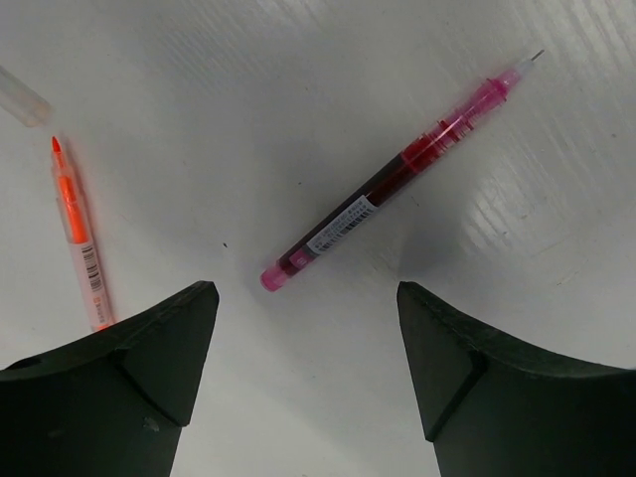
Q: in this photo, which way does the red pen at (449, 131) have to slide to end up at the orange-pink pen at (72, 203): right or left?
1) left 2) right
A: 1)
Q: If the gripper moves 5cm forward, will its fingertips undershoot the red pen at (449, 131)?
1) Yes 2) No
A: 2)
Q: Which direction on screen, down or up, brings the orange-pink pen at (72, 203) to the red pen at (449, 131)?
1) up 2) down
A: 1)
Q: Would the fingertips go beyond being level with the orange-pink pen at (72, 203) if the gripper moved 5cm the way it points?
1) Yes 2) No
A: 1)
